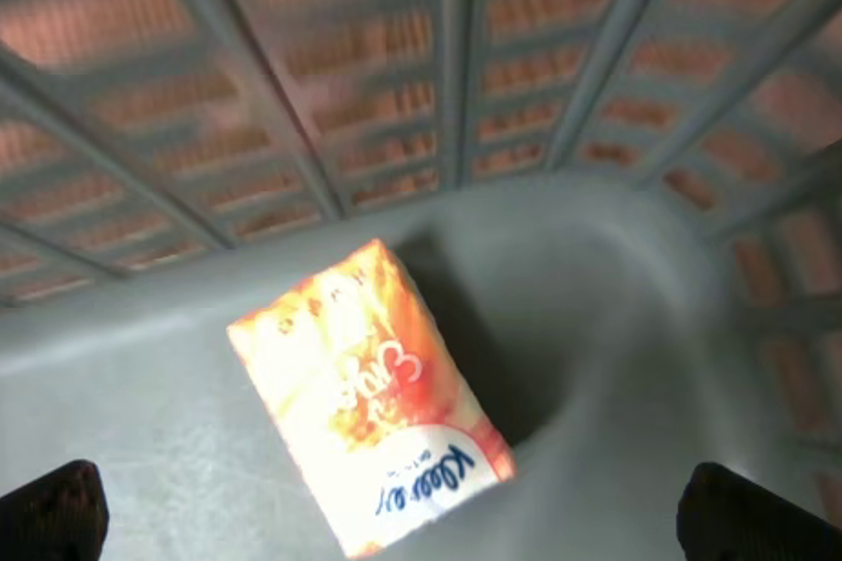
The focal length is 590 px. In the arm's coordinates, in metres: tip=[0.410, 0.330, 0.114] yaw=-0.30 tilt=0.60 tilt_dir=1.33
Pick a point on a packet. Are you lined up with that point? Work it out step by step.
Packet: pixel (396, 443)
Spot straight below the gripper: (395, 447)
Gap right in the picture ≈ 0.001 m
Gap up in the picture ≈ 0.001 m
Picture right, in the arm's axes = (cos(yaw), sin(yaw)) = (cos(-0.30), sin(-0.30)) = (0.955, -0.296)
Picture up, in the arm's axes = (-sin(yaw), cos(yaw)) = (0.296, 0.955)
Move = gap right × picture right + gap up × picture up = 0.001 × (0.955, -0.296) + 0.001 × (0.296, 0.955) = (0.001, 0.001) m
Target = tip + move = (0.410, 0.330) + (0.001, 0.001) = (0.411, 0.331) m
Distance to move = √(0.001² + 0.001²) = 0.001 m
Lined up (within 0.02 m)? 0.001 < 0.02, so yes
